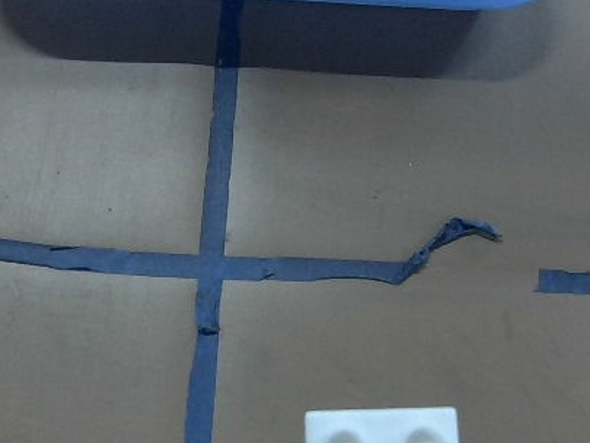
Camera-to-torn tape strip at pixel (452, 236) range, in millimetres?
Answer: ~284 mm
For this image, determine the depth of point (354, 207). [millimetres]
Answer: ~288 mm
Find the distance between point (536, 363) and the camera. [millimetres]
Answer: ~265 mm
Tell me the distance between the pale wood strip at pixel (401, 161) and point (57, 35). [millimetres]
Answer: Not in frame
